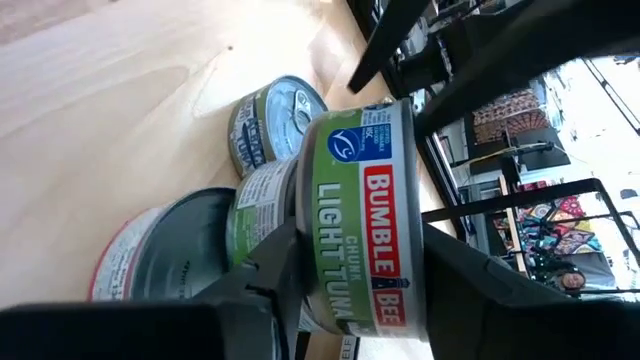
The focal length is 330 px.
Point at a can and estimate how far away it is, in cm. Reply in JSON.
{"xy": [356, 200], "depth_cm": 8.6}
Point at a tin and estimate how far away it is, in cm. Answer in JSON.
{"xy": [163, 259], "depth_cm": 11.6}
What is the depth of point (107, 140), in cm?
13.8
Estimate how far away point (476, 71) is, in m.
0.101
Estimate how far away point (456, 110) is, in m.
0.104
